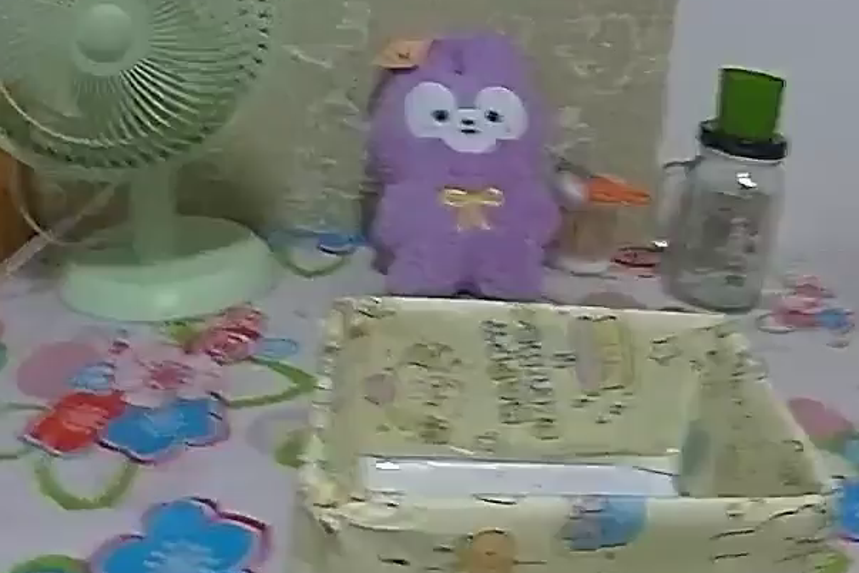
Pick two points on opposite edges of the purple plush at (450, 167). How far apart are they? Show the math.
True size ≈ 13.1 cm
Endpoints: (375, 170), (548, 164)
Apparent size = √((548 − 375)² + (170 − 164)²) = 173 px
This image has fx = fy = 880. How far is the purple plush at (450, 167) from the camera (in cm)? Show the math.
Distance = focal length × true size ÷ apparent size = 880 × 13.1 ÷ 173 = 66.6 cm
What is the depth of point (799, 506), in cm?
29.5
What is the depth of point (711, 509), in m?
0.290
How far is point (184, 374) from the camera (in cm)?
53.5
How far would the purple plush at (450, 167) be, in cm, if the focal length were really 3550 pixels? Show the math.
Distance = focal length × true size ÷ apparent size = 3550 × 13.1 ÷ 173 = 268.8 cm
